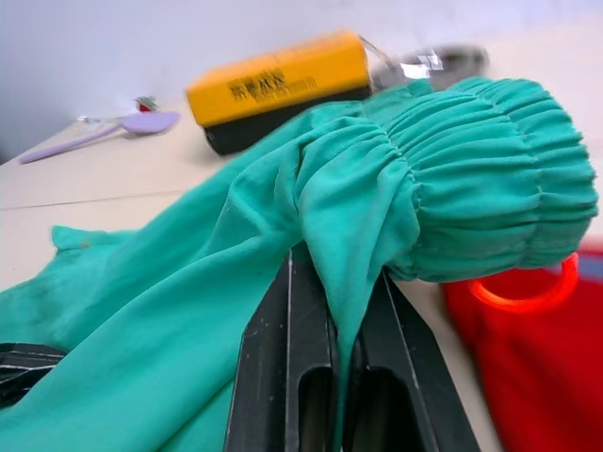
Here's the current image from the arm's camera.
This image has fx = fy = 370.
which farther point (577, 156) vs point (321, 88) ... point (321, 88)
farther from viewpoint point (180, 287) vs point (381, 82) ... point (381, 82)
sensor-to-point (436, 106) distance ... 9.1 centimeters
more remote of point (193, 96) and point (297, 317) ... point (193, 96)
